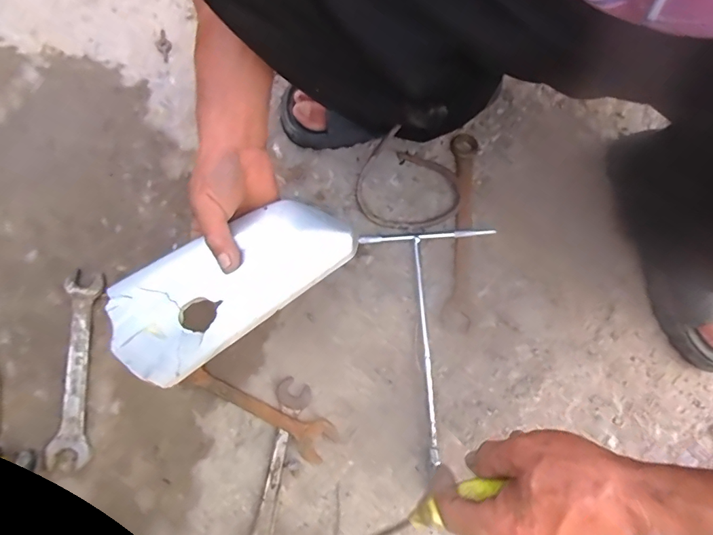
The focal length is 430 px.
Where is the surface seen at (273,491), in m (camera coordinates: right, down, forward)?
(-0.087, 0.235, 0.455)

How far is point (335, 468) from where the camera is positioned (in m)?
0.465

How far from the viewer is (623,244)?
1.729ft

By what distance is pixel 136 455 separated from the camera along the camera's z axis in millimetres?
469

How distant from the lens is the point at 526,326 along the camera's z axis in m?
0.503

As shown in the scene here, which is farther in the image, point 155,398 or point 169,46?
point 169,46

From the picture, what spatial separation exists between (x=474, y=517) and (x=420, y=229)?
0.313 m

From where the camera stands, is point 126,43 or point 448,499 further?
point 126,43

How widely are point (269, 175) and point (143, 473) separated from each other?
34.5cm

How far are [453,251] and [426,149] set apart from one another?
14.3cm

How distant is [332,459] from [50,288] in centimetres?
38.3

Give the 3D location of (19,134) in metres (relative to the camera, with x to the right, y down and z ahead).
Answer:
(-0.429, -0.170, 0.552)

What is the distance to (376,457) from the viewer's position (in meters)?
0.470

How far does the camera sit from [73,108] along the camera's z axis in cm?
56.4

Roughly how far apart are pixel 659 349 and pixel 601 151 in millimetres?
258

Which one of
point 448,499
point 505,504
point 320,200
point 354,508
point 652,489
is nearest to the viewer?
point 652,489

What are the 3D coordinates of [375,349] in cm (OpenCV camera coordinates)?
(2.2, 9.4, 49.7)

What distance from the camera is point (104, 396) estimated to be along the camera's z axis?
0.480 meters

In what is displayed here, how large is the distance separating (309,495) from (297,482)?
1.8cm

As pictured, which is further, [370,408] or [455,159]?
[455,159]

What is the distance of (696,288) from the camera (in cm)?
47.1

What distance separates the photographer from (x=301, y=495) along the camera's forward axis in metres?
0.456

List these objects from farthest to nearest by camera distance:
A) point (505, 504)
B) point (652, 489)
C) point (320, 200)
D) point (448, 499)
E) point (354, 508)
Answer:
point (320, 200) → point (354, 508) → point (448, 499) → point (505, 504) → point (652, 489)
